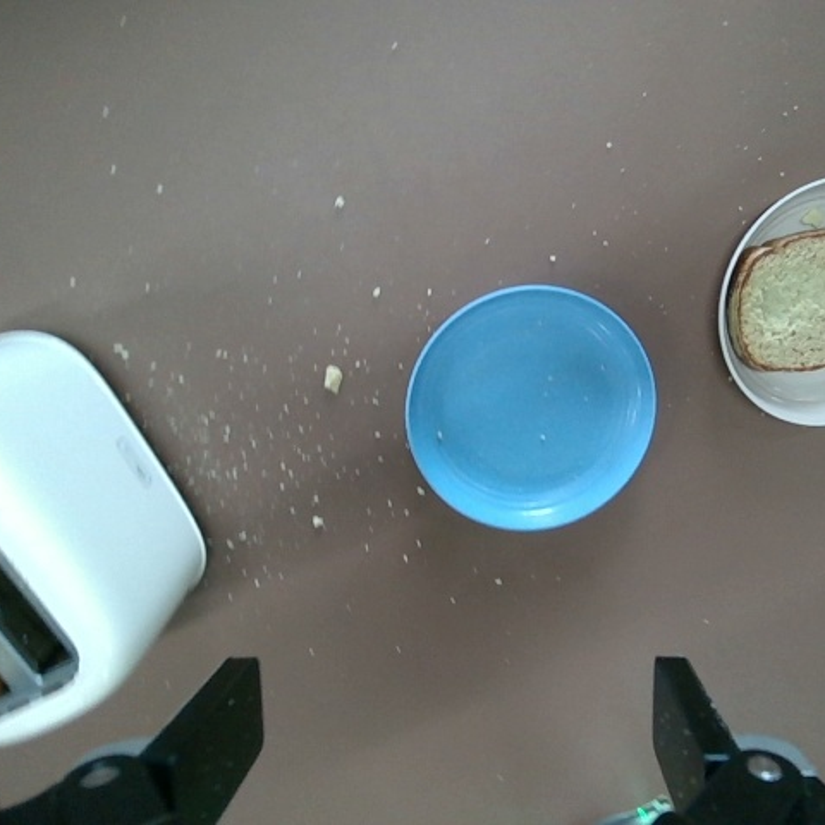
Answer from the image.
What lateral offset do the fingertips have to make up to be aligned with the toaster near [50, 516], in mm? left by 247
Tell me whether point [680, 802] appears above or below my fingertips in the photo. below
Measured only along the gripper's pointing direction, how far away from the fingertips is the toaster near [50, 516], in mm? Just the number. 210
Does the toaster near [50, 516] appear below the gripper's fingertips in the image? no
